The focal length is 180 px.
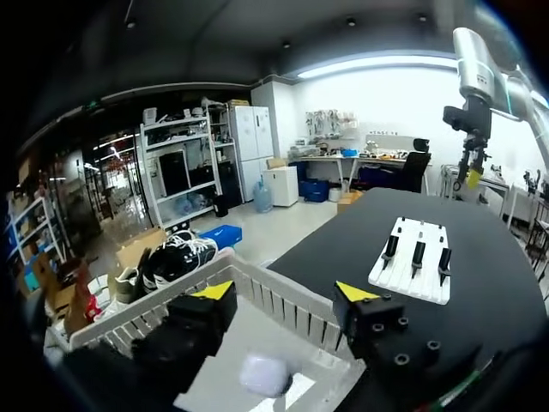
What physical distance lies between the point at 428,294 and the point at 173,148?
3.465 meters

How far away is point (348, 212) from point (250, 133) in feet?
10.185

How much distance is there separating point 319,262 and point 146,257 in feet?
1.608

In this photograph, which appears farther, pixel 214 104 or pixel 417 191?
pixel 214 104

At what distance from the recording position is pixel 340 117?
301.7 centimetres

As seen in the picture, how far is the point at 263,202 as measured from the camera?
2.847 metres

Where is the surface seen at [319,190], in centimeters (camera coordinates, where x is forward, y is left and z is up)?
(297.7, -53.8, 43.6)

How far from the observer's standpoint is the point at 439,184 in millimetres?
2120

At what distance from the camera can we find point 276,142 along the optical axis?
11.573 feet

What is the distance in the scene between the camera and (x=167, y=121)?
2155mm

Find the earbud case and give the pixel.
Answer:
[264,375]

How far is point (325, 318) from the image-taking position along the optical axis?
0.165 m

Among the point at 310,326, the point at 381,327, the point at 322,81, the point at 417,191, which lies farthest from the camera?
the point at 322,81

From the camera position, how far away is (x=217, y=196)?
9.392ft

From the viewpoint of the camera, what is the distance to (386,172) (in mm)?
2044

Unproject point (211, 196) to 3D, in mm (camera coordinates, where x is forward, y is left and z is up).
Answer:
(3015, 1351, 357)

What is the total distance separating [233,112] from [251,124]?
427 millimetres

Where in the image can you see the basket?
(129,318)

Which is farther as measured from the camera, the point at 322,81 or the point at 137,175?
the point at 322,81
